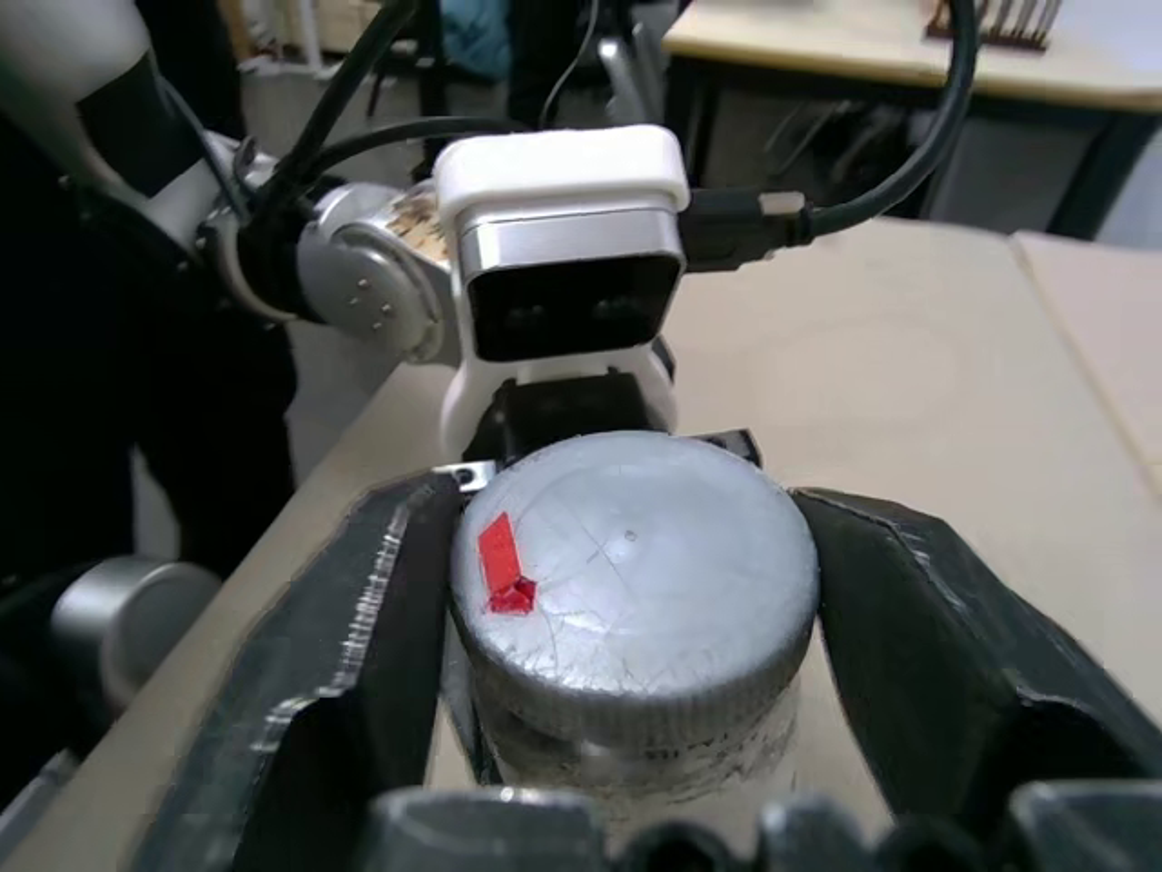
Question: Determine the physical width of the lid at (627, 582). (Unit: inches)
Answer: 1.8 in or so.

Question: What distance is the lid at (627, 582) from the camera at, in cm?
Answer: Close to 8.6 cm.

